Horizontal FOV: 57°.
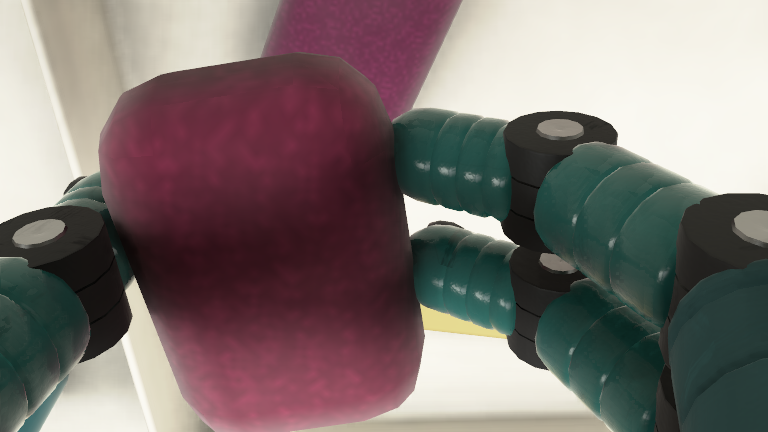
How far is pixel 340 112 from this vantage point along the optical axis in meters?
0.099

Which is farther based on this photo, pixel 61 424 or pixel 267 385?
pixel 61 424

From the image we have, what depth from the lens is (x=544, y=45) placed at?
0.903 feet

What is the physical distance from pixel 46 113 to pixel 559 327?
0.261m

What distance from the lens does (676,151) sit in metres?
0.297

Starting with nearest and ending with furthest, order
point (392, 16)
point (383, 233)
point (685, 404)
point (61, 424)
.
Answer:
point (685, 404), point (383, 233), point (392, 16), point (61, 424)

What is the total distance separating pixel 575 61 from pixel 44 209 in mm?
219

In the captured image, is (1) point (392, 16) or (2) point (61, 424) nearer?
(1) point (392, 16)

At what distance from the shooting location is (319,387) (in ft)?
0.388

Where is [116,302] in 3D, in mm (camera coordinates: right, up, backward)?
(-42, -13, -110)

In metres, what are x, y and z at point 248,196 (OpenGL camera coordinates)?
(-0.019, 0.003, -0.100)

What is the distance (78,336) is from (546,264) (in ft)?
0.232

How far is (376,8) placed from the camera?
0.239 m

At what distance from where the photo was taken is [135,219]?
0.103 metres

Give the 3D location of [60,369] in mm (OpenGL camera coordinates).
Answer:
(-45, -21, -99)

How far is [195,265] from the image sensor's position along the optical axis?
105 millimetres

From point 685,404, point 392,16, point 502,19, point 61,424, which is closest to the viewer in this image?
point 685,404

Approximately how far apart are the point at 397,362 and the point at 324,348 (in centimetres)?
1.4

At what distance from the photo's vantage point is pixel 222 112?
9.9 centimetres

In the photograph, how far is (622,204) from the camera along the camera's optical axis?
85mm

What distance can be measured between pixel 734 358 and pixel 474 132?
0.054 metres

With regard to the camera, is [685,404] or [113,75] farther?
[113,75]

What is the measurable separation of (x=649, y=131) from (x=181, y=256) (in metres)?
0.238
